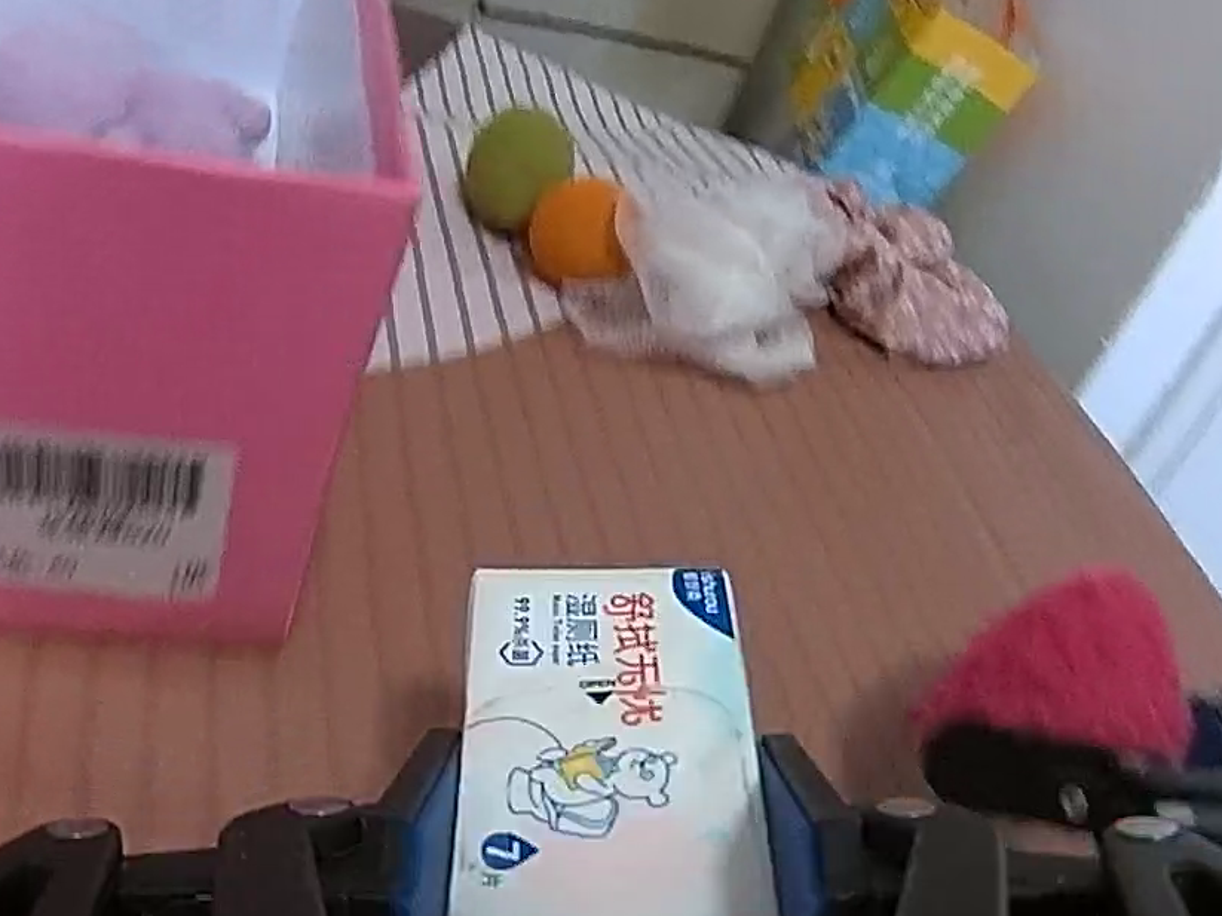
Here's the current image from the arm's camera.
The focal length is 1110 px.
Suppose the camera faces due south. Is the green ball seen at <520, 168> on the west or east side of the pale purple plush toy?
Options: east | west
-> west
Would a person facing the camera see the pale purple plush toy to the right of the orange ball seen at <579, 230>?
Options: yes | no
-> yes
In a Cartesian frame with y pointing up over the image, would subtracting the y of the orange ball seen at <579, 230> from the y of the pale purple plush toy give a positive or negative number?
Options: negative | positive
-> positive
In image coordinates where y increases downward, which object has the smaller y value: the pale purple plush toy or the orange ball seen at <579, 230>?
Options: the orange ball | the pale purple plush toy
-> the pale purple plush toy
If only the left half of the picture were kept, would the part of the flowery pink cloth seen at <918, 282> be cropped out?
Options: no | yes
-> yes
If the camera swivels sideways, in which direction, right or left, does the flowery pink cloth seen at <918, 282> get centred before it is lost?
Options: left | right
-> right
